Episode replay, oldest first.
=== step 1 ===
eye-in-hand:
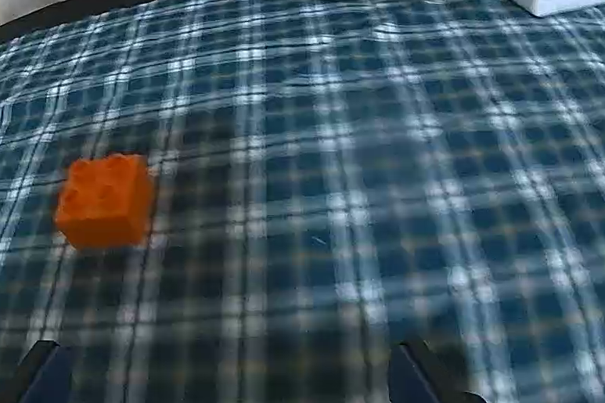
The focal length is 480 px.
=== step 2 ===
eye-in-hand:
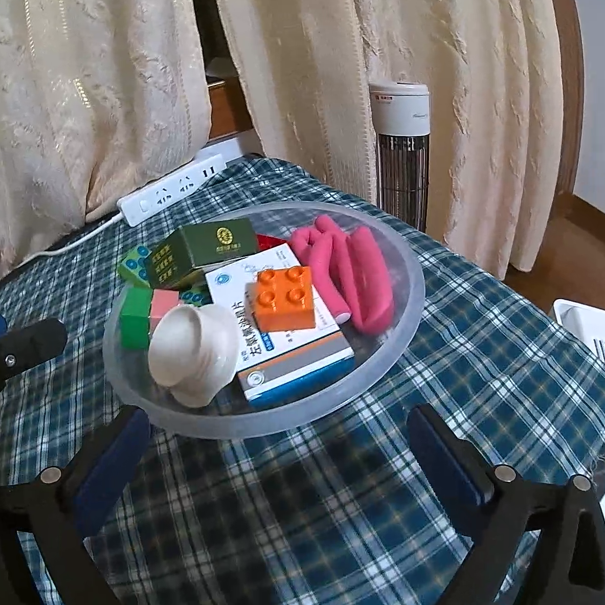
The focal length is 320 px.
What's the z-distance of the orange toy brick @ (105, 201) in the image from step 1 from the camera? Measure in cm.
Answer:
roughly 17.5 cm
